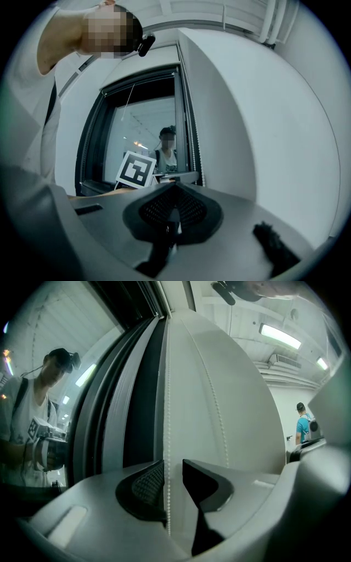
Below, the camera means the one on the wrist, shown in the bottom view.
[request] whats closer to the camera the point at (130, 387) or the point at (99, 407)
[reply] The point at (99, 407)
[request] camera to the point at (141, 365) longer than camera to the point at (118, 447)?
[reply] Yep
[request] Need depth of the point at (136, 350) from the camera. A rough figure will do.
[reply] 130 mm
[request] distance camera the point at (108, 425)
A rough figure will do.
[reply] 80 mm
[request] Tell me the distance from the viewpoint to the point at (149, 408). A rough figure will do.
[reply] 120 mm
